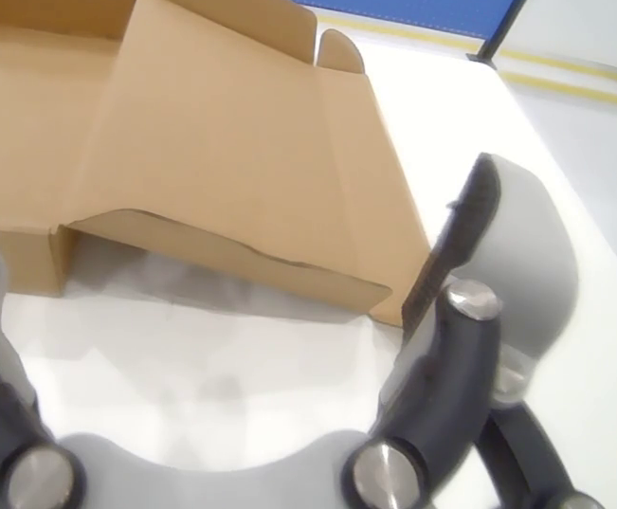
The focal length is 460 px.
range to the point at (130, 284) - 29 centimetres
the point at (130, 284) → the point at (166, 221) length - 9 centimetres
sensor-to-point at (79, 242) distance - 29 centimetres
